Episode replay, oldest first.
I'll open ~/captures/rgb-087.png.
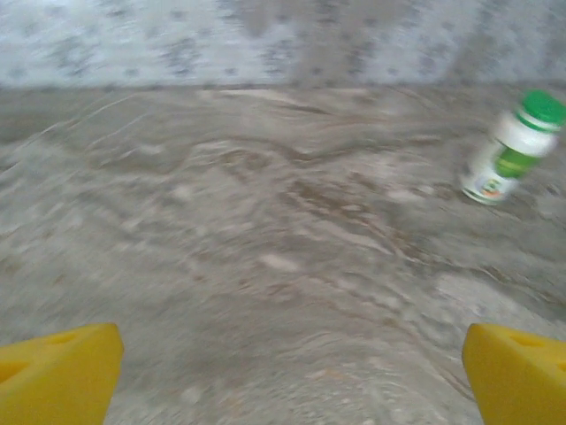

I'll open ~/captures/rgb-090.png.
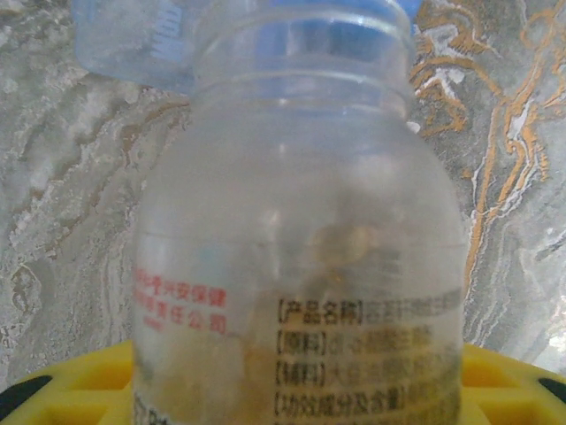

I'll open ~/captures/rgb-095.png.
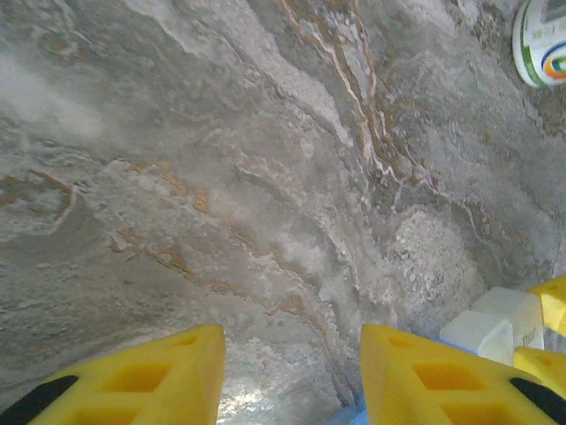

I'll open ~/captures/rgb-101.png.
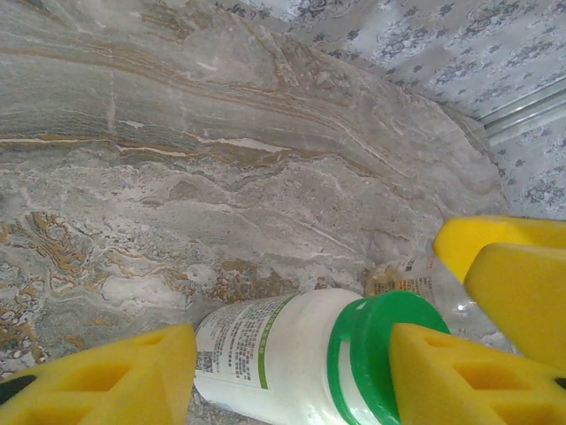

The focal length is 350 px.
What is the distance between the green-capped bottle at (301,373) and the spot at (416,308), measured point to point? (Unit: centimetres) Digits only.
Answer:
4
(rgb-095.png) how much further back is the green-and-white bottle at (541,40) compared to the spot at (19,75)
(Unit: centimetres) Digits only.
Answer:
10
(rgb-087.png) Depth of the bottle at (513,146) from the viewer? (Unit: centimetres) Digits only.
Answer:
31
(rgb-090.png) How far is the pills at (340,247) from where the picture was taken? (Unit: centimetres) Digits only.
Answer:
5
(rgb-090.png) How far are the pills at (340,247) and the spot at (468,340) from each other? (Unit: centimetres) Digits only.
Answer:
9
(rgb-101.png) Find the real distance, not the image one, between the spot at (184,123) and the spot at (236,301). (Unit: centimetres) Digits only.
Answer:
11
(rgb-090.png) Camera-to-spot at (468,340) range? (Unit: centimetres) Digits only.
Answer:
11
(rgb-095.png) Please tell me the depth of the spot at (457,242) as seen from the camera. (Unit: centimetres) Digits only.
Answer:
18
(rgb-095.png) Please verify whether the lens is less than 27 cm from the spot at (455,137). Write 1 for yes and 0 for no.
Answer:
1
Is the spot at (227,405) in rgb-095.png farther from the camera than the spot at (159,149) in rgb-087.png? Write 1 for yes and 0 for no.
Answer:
0
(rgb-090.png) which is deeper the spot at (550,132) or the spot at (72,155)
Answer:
spot at (72,155)
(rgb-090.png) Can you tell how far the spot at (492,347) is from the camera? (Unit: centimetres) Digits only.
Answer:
11
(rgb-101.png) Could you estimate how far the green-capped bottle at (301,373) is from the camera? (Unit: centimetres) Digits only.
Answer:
11
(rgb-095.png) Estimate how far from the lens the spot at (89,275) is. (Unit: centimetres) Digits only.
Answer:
9
